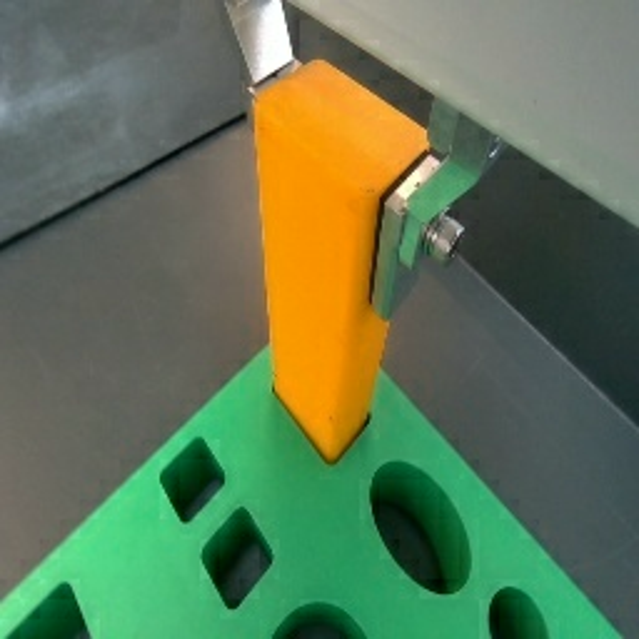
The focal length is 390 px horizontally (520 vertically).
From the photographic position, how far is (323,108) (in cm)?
12.3

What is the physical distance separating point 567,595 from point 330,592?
0.367 ft

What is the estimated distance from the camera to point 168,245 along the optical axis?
0.349 m

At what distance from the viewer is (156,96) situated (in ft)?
1.310

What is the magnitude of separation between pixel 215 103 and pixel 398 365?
29.7 cm

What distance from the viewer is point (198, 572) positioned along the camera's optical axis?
183 millimetres

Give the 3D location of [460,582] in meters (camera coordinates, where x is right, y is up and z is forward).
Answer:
(0.075, -0.100, 0.196)

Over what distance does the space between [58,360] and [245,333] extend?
14.1 centimetres

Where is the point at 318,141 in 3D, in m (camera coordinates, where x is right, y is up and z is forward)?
(0.002, 0.040, 0.115)

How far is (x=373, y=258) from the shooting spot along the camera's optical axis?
0.123m

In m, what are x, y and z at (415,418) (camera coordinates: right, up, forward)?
(0.059, -0.043, 0.224)

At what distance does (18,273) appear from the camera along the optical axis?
331mm

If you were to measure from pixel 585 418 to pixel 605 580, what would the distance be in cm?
8.3

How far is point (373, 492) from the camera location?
22.8cm

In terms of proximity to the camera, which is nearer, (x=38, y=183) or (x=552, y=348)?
(x=552, y=348)

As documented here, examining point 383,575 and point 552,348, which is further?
point 552,348

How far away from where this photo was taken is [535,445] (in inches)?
10.61

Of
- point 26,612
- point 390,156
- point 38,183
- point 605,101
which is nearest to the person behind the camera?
point 605,101

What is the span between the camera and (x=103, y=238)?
1.155ft

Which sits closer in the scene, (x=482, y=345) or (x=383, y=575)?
(x=383, y=575)

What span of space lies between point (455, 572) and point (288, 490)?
3.89 inches

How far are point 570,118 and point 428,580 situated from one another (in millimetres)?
216

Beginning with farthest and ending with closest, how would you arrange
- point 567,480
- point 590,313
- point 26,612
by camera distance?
point 590,313
point 567,480
point 26,612
